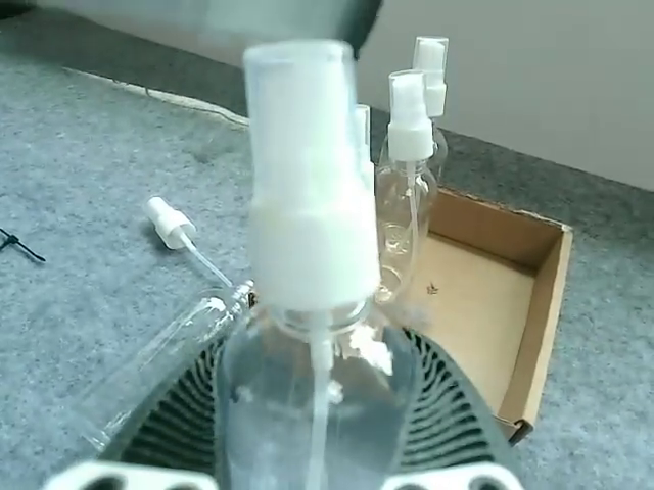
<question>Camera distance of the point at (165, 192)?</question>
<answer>The depth is 14.5 in.</answer>
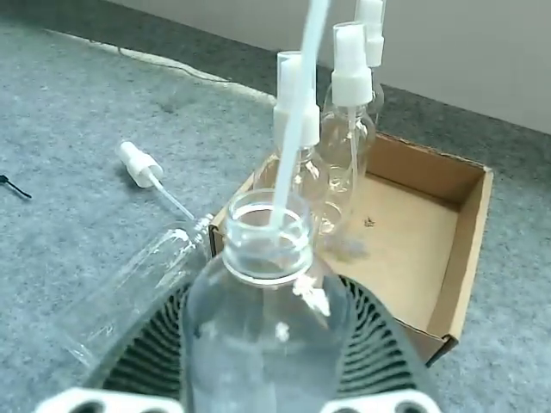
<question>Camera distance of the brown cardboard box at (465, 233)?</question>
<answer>The depth is 10.6 in.</answer>
